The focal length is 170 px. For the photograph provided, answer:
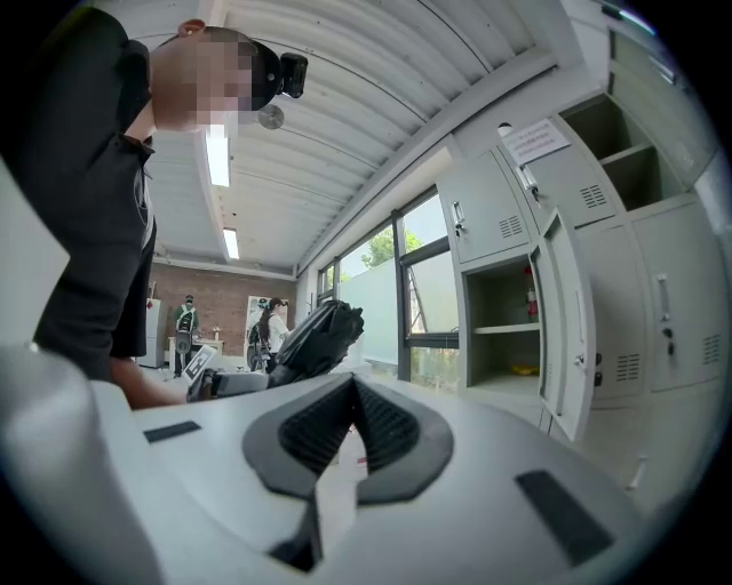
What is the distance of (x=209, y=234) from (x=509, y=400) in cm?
462.5

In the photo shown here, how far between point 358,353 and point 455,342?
2.893 feet

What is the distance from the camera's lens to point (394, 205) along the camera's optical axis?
2.08m

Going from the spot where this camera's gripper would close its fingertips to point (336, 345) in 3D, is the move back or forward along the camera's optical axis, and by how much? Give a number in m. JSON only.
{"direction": "forward", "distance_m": 0.122}

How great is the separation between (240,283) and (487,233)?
17.319 feet

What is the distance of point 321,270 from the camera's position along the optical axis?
4334mm

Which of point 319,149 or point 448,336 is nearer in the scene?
point 448,336

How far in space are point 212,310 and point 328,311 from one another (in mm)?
5264

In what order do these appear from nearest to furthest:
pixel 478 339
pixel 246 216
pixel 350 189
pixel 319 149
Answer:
pixel 478 339 → pixel 319 149 → pixel 350 189 → pixel 246 216

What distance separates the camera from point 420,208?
1.91m

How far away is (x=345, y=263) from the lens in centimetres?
343.3

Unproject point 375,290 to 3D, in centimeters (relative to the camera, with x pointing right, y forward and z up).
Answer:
(17.0, 243.0, 0.6)

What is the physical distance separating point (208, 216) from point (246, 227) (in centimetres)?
72.7

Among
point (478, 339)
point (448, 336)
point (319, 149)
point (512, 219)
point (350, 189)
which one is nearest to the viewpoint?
point (512, 219)

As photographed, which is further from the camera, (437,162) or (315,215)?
(315,215)

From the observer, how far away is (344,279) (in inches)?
132.45

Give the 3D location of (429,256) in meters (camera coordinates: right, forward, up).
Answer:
(0.686, 1.719, 0.363)

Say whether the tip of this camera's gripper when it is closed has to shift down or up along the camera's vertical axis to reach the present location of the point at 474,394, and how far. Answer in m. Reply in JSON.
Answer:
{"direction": "down", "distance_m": 0.310}

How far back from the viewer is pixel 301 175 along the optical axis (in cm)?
187.8

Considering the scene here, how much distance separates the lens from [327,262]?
396.3cm

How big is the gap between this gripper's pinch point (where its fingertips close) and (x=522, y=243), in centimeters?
63.6

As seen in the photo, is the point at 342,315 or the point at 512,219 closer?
the point at 342,315

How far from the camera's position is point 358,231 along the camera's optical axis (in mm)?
2704

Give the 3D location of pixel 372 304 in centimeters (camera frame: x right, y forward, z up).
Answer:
(12.3, 245.6, -19.0)

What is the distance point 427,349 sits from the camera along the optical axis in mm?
1603

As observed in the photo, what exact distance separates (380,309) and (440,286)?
919 mm

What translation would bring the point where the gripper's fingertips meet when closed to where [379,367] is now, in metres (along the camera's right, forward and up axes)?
(0.210, 2.042, -0.945)
